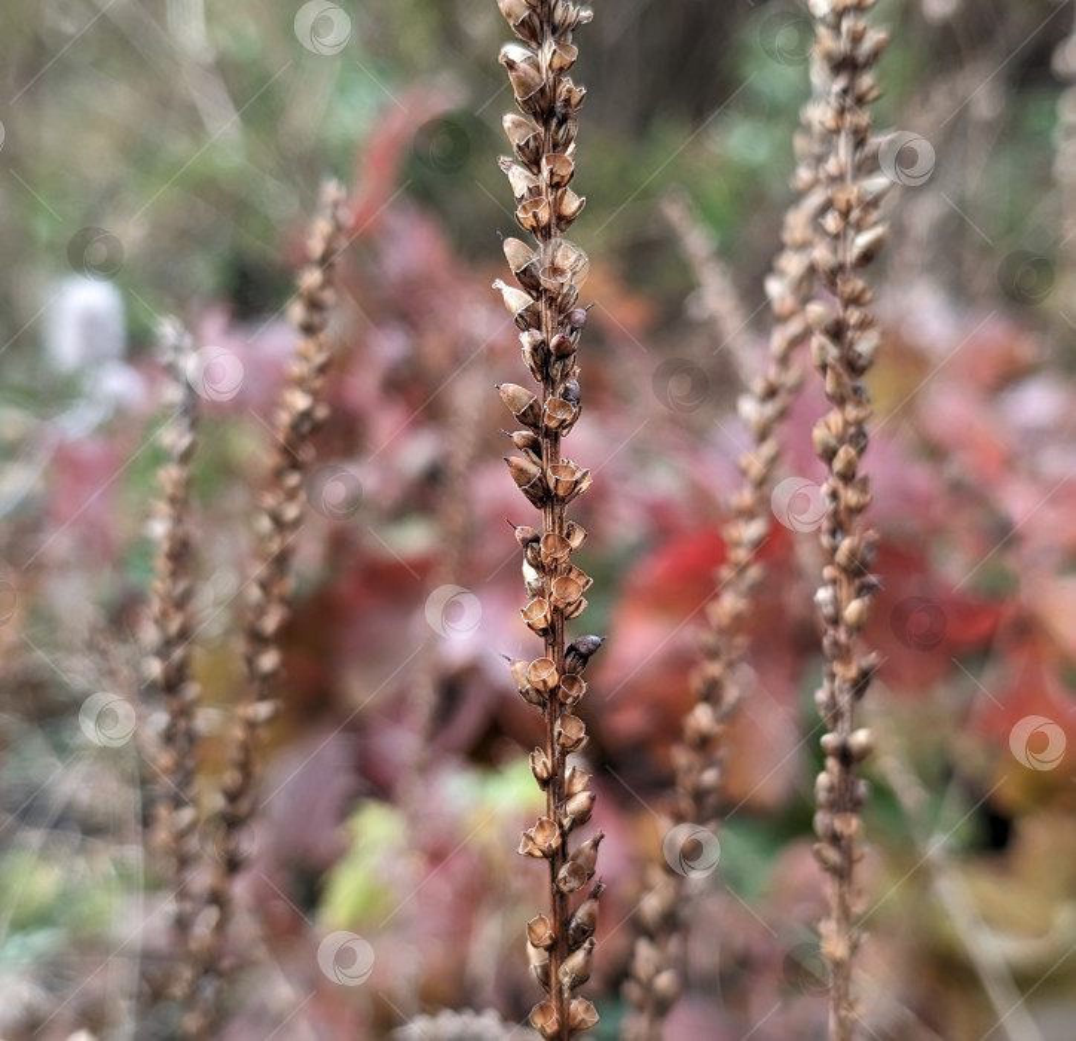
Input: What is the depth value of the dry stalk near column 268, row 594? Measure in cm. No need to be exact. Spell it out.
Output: twenty-two centimetres
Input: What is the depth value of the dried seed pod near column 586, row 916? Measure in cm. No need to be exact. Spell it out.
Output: seventeen centimetres
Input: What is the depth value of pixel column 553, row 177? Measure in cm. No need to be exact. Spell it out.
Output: sixteen centimetres
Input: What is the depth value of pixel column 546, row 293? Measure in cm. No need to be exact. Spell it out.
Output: sixteen centimetres
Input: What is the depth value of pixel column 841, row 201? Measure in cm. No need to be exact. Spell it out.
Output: nineteen centimetres
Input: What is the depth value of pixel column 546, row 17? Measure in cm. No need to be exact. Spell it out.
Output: sixteen centimetres
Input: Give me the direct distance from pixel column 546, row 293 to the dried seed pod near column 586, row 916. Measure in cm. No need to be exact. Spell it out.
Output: seven centimetres
